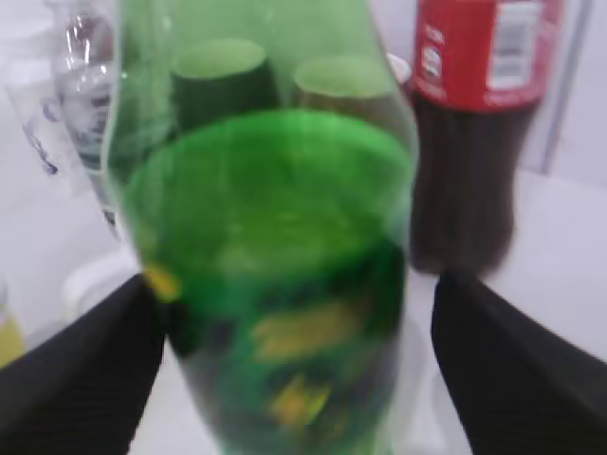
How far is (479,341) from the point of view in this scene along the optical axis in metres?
0.09

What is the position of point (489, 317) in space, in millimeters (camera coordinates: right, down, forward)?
(35, 20, 88)

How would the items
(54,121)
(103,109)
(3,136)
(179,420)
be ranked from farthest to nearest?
(3,136) > (54,121) > (103,109) > (179,420)

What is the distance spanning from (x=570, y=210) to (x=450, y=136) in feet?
0.46

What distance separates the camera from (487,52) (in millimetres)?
183

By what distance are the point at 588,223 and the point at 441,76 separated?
6.29 inches

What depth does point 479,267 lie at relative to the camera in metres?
0.23

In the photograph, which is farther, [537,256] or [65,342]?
[537,256]

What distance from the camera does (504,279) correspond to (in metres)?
0.26

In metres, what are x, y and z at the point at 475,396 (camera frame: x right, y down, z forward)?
(0.033, 0.036, 0.091)

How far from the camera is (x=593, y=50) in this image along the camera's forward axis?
28.4 cm

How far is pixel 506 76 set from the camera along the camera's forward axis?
18.5cm

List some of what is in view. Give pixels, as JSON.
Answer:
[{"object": "sprite", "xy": [276, 238]}]

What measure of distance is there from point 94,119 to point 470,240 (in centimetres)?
21.1

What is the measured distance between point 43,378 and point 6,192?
14.89 inches

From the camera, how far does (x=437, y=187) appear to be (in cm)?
22.7

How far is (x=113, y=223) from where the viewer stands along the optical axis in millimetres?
300

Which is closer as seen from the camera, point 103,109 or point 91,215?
point 103,109
